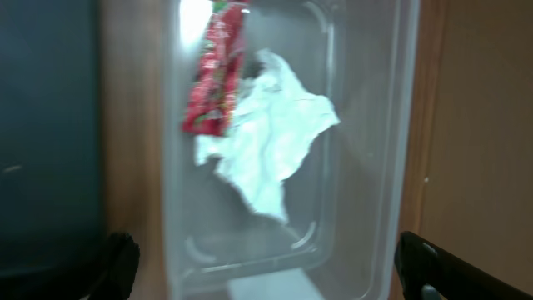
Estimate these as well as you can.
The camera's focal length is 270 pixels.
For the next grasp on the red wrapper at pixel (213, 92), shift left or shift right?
left

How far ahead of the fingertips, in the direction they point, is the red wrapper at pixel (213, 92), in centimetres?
16.9 cm

